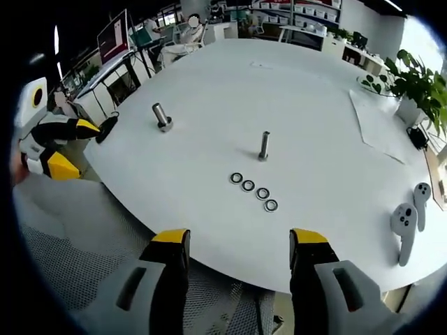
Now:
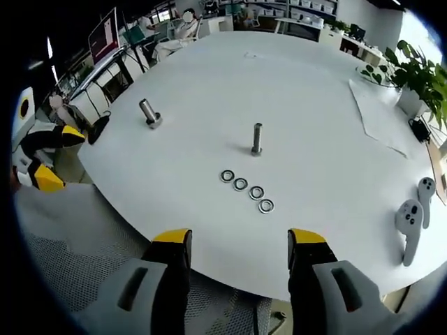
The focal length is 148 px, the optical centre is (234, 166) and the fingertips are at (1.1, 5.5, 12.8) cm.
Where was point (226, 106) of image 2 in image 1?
[234, 114]
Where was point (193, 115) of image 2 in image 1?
[203, 121]
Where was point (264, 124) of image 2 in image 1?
[271, 132]
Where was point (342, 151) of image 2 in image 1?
[341, 157]
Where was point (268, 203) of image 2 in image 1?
[273, 203]
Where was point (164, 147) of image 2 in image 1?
[175, 150]
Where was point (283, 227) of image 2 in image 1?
[285, 227]
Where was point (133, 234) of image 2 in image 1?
[142, 230]
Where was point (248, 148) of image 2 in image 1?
[255, 153]
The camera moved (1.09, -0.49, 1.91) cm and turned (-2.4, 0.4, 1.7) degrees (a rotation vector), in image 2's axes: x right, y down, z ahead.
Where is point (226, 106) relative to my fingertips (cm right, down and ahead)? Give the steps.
In image 1: (234, 114)
Lens distortion: small
With the camera's turn undone = (234, 114) rotated by (2.4, -0.4, -1.7) degrees = (231, 107)
Disparity in x = 231 − 226 = 5 px, too small to triangulate
Estimated depth ≈ 28.2 cm
Right of the camera ≈ -1.5 cm
Down from the camera ≈ -12.1 cm
Offset = (right, down, depth) − fingertips = (-1.5, -12.1, 28.2) − (1.1, 5.5, 12.8) = (-2.6, -17.6, 15.4) cm
Between the fingers? no
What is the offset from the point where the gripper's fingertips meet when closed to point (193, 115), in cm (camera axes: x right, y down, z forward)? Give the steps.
In image 1: (203, 121)
Lens distortion: small
With the camera's turn undone = (203, 121) rotated by (2.4, -0.4, -1.7) degrees = (200, 115)
Disparity in x = 200 − 193 = 7 px, too small to triangulate
Estimated depth ≈ 28.0 cm
Right of the camera ≈ -8.3 cm
Down from the camera ≈ -10.3 cm
Offset = (right, down, depth) − fingertips = (-8.3, -10.3, 28.0) − (1.1, 5.5, 12.8) = (-9.4, -15.8, 15.2) cm
Between the fingers? no
